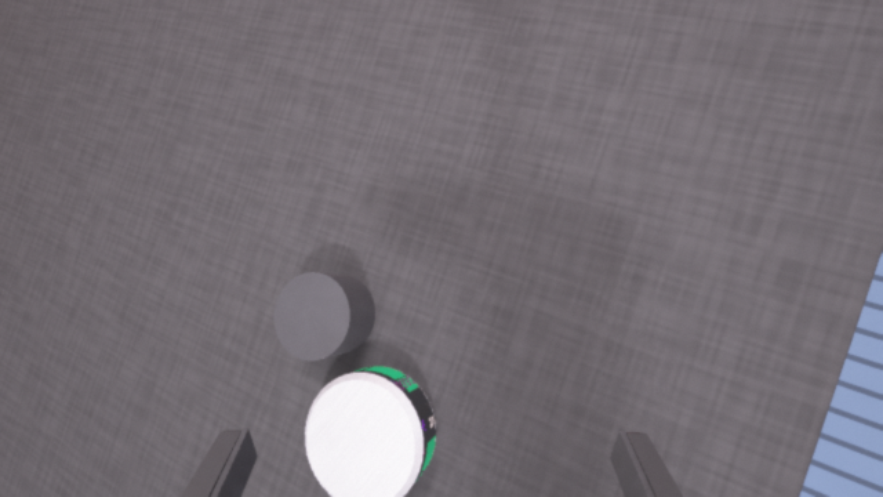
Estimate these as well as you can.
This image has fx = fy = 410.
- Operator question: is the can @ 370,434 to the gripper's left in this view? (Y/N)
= Y.
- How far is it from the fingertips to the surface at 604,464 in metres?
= 0.181
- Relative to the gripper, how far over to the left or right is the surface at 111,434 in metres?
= left by 0.294
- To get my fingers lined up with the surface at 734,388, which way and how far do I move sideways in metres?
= right by 0.172
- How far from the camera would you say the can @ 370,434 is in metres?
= 0.263
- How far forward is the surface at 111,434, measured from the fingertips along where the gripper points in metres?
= 0.164
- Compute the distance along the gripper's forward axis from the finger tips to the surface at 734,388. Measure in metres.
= 0.088
